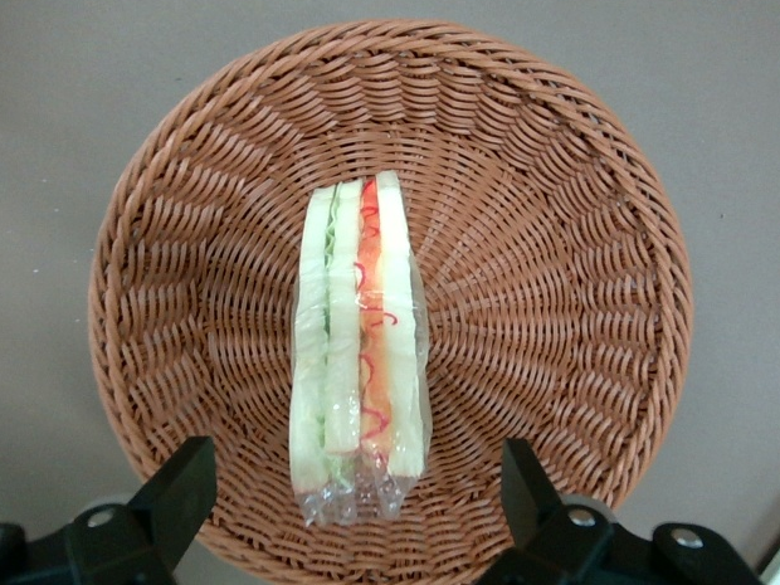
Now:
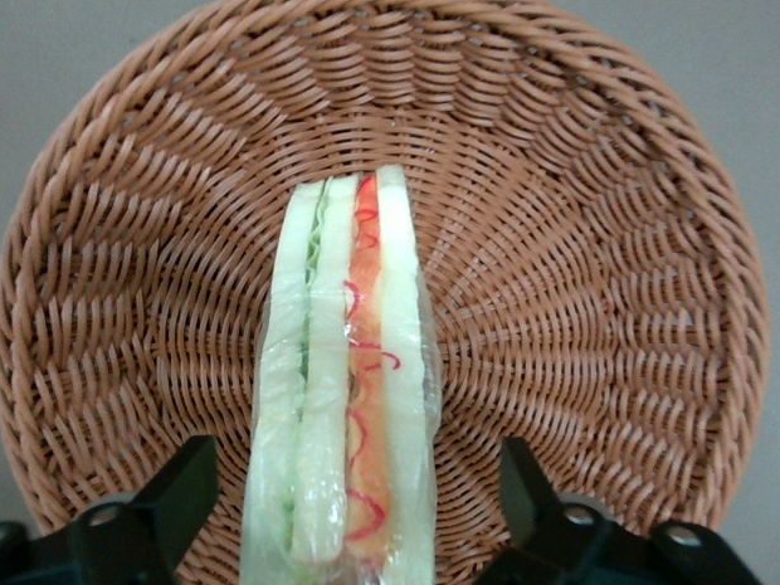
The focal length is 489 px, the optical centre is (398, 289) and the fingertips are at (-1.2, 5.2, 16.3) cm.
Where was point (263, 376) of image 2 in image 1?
[297, 334]
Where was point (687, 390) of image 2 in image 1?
[635, 340]
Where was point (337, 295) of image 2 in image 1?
[349, 272]
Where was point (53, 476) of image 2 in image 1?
[138, 423]
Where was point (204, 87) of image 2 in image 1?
[240, 118]
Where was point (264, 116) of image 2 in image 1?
[286, 136]
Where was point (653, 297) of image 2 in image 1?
[606, 267]
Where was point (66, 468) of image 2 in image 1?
[146, 418]
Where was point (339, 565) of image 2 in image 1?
[357, 460]
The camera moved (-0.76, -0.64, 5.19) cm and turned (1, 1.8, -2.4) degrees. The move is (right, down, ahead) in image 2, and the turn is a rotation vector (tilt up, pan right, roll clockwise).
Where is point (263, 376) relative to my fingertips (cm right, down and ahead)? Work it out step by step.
Match in image 1: (297, 334)
Lens distortion: small
Without the rotation = (297, 334) rotated by (-1, -1.8, 2.4) degrees = (279, 338)
Shift in y = 338 - 376 = -38 px
Pixels from centre = 338 - 289 = 49 px
Depth = (focal length * move down - pixels from centre * move ahead) / shift = (489 * (-0.64) - 49 * 5.19) / (-38) = (-312.96 - 254.31) / (-38) = -567.27 / (-38) = 14.9 cm
Right of the camera = (x - centre x) * depth / focal length = (263 - 398) * 14.9 / 489 = -4.1 cm
Down from the camera = (y - centre y) * depth / focal length = (376 - 289) * 14.9 / 489 = 2.7 cm
From the fingertips = (right, down, depth) - fingertips = (-4.1, 2.7, 14.9) - (-1.2, 5.2, 16.3) = (-2.9, -2.5, -1.4) cm
Is that point where the fingertips would close? no
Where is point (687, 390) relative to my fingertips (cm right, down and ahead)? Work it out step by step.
Match in image 1: (635, 340)
Lens distortion: small
Without the rotation = (635, 340) rotated by (-1, -1.8, 2.4) degrees = (614, 357)
Shift in x = 614 - 687 = -73 px
Pixels from centre = 614 - 398 = 216 px
Depth = (focal length * move right - pixels from centre * move ahead) / shift = (489 * (-0.76) - 216 * 5.19) / (-73) = (-371.64 - 1121.04) / (-73) = -1492.68 / (-73) = 20.4 cm
Right of the camera = (x - centre x) * depth / focal length = (687 - 398) * 20.4 / 489 = 12.1 cm
Down from the camera = (y - centre y) * depth / focal length = (390 - 289) * 20.4 / 489 = 4.2 cm
From the fingertips = (right, down, depth) - fingertips = (12.1, 4.2, 20.4) - (-1.2, 5.2, 16.3) = (13.3, -1.0, 4.1) cm
Is that point where the fingertips would close? no
